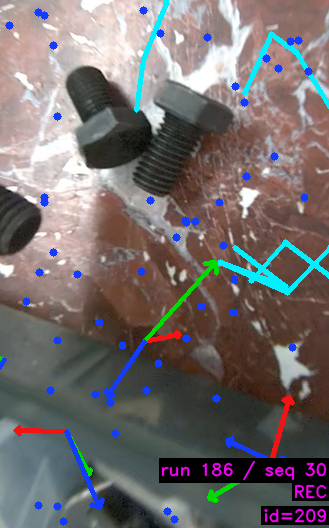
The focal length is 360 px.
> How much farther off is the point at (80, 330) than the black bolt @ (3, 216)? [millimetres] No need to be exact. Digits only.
58
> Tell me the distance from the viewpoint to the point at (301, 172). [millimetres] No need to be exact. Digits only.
108
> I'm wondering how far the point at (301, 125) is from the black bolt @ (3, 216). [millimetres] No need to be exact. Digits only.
84
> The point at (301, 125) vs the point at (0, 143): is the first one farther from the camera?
No
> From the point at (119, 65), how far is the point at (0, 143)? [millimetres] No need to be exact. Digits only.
55
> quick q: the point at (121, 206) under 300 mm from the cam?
Yes
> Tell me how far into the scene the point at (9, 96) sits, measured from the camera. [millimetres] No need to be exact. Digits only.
134
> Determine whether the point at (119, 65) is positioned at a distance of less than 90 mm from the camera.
No
